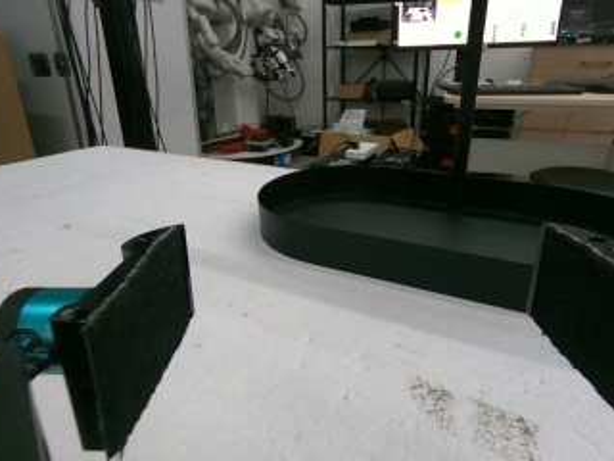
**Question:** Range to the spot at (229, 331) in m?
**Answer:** 0.220 m.

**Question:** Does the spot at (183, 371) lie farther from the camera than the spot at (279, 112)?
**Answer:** No.

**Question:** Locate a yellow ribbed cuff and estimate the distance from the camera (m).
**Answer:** No yellow ribbed cuff visible.

